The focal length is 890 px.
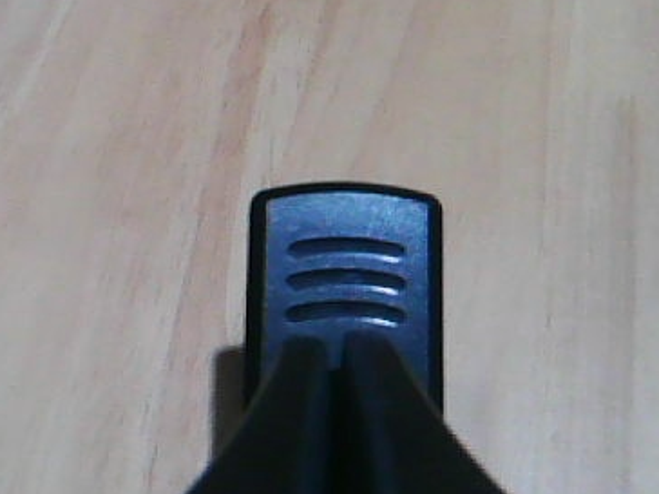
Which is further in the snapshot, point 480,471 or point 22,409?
point 22,409

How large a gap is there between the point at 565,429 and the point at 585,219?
0.190 feet

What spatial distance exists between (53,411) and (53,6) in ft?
0.41

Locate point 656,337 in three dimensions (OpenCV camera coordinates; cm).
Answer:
(8.3, 2.3, 22.9)

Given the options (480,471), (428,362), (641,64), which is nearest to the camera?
(480,471)

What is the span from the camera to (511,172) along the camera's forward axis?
249 millimetres

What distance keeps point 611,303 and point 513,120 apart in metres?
0.06

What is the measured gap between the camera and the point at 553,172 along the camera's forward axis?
9.81 inches

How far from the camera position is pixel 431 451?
88 mm

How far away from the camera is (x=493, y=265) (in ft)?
0.78

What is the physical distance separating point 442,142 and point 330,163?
3.3 centimetres

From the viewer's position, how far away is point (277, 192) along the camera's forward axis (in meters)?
0.14

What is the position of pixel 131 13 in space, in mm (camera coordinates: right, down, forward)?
(-61, -71, 269)

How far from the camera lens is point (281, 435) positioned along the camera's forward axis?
0.297 feet

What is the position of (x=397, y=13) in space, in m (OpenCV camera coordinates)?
(0.021, -0.072, 0.272)

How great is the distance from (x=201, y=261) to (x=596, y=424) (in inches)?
4.16

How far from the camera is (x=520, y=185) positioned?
0.812 feet

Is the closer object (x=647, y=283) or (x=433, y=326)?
(x=433, y=326)

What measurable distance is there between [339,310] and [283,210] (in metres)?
0.02

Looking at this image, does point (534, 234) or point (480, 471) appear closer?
point (480, 471)

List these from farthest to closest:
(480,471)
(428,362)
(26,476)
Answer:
(26,476) > (428,362) > (480,471)

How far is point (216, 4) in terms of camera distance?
0.889ft

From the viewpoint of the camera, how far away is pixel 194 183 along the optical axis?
24.4 centimetres
